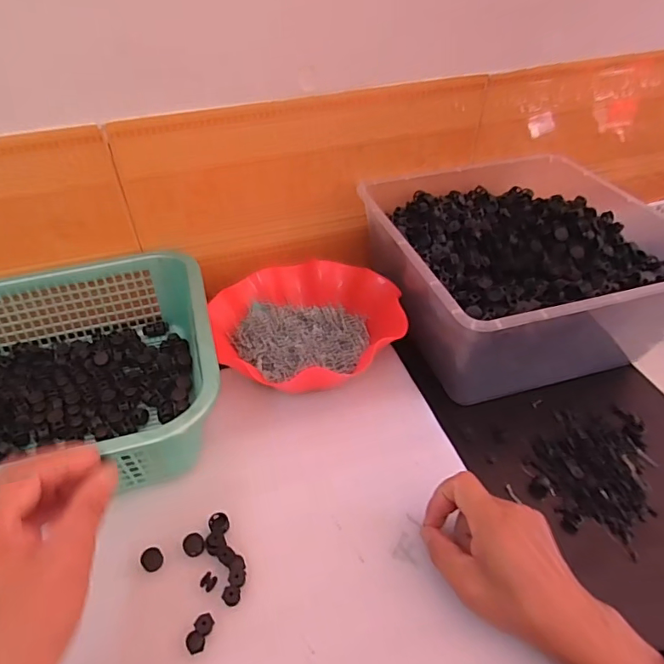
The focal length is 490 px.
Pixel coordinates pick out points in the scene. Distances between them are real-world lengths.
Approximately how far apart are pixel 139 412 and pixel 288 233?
0.303m

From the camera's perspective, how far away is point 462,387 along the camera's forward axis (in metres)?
0.507

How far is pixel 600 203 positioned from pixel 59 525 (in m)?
0.678

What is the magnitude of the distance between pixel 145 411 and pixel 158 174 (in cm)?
27.2

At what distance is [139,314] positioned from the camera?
2.016ft

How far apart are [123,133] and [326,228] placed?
0.890 feet

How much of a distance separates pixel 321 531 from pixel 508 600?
15.6 cm

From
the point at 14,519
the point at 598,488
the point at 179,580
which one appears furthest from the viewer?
the point at 598,488

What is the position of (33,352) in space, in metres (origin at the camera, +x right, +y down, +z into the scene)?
(-0.361, 0.024, 0.574)

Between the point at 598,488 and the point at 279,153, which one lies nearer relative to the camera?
the point at 598,488

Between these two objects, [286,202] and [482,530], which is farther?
[286,202]

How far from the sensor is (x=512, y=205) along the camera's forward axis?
2.181 ft

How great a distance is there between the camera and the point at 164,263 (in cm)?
59.5

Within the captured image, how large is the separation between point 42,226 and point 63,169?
76 mm

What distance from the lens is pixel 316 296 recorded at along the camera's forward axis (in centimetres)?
64.0

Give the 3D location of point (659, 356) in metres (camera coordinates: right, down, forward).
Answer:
(0.495, 0.037, 0.765)

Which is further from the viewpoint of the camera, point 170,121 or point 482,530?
point 170,121

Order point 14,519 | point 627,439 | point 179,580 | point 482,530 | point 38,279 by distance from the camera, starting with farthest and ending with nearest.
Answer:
point 38,279, point 627,439, point 179,580, point 482,530, point 14,519

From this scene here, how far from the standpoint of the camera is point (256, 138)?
573 millimetres

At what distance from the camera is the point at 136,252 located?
1.970ft

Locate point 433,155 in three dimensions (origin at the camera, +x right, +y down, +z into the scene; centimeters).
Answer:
(13.3, -23.5, 64.9)

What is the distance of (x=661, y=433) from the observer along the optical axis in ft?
1.667

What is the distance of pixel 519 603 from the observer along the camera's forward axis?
34.2 centimetres
